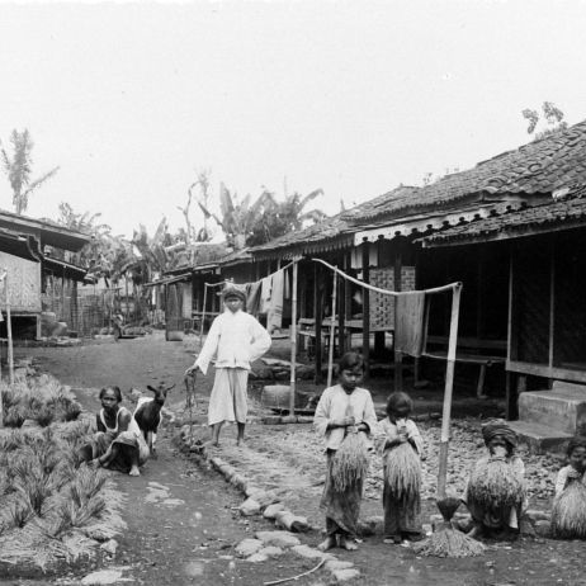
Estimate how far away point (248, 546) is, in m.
5.43
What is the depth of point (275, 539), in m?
5.61
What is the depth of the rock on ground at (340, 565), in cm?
499.6
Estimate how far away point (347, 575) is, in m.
4.82
